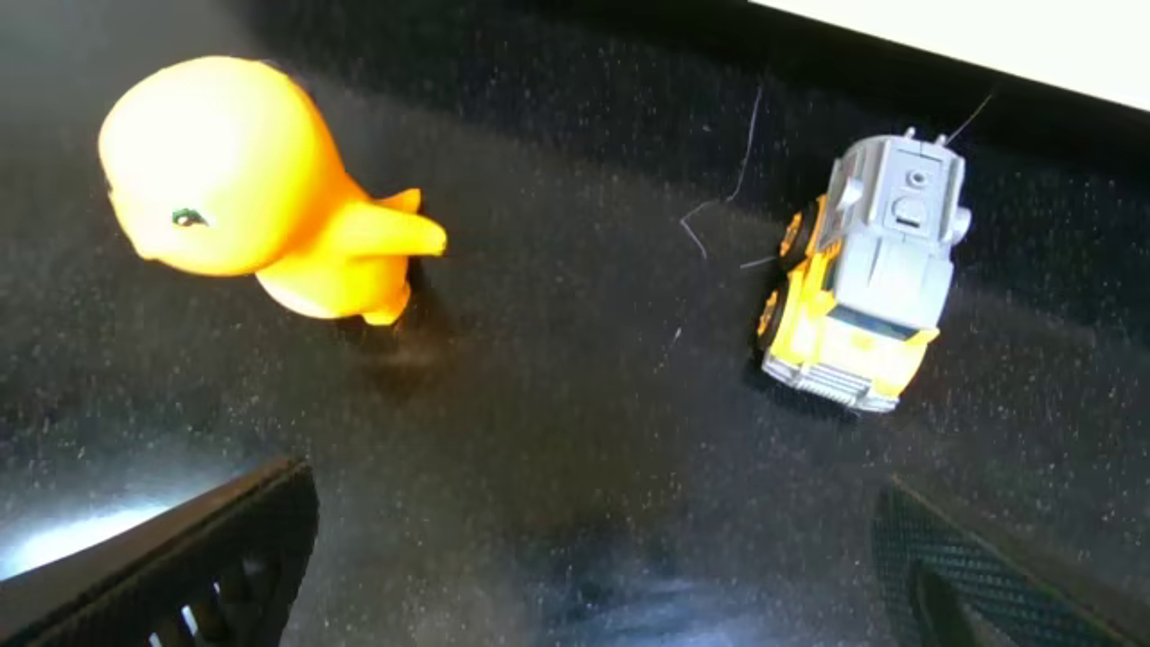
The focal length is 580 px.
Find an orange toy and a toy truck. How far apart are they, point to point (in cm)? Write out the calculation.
Orange toy: pixel (254, 187), depth ≈ 17.0 cm
Toy truck: pixel (866, 277), depth ≈ 21.4 cm
Gap across the image ≈ 20.4 cm
Depth gap = 21.4 - 17.0 = 4.4 cm
Straight-line distance = √(gap across the image² + depth gap²) = √(20.4² + 4.4²) = 20.9 cm
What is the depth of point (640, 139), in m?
0.316
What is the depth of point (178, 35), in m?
0.354
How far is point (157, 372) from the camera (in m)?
0.284
